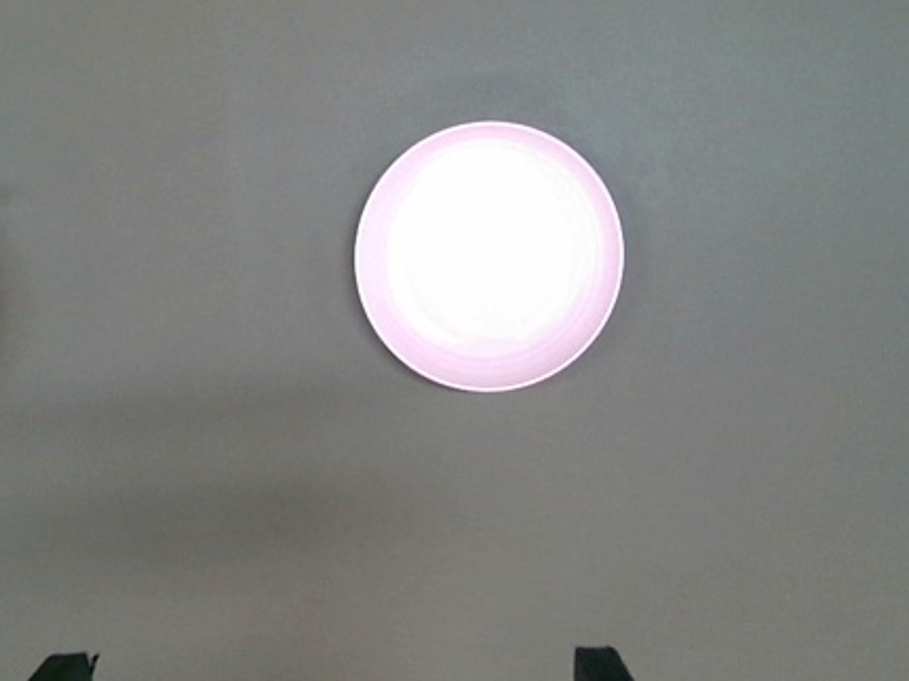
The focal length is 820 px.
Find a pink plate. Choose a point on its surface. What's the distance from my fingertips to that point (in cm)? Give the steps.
Where the fingertips would meet: pixel (335, 660), depth ≈ 16.4 cm
Pink plate: pixel (490, 258), depth ≈ 61.6 cm
Forward = object depth - fingertip depth = 61.6 - 16.4 = 45.2 cm
Right of the fingertips ≈ 8.7 cm
Down from the fingertips ≈ -13.9 cm
Total distance = √(forward² + right² + down²) = √(45.2² + 8.7² + (-13.9)²) = 48.1 cm
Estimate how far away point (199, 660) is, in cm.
67.4
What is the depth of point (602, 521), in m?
0.651
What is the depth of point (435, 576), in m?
0.660
